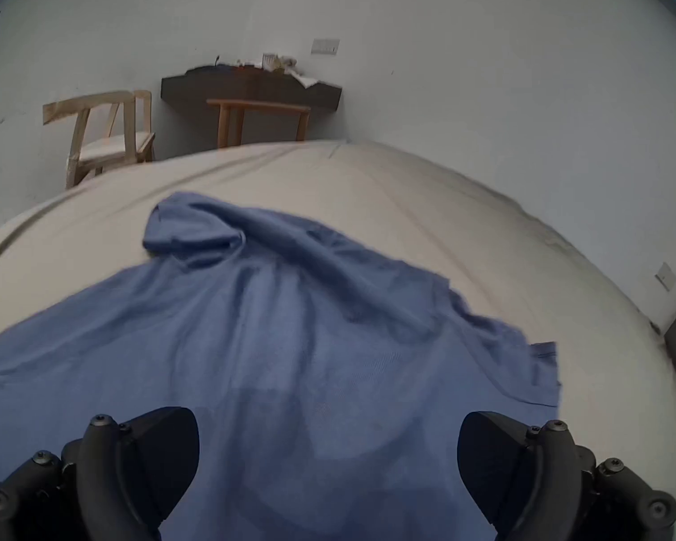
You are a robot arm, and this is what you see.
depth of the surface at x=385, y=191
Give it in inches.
Depth: 20.0 in.
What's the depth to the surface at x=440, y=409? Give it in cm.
13.8 cm.
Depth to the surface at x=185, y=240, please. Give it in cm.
20.3 cm or so.
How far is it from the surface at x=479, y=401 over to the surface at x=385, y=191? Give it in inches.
Estimated: 17.5 in.
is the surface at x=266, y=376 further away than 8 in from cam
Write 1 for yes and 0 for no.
0
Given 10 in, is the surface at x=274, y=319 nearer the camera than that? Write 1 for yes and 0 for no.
1
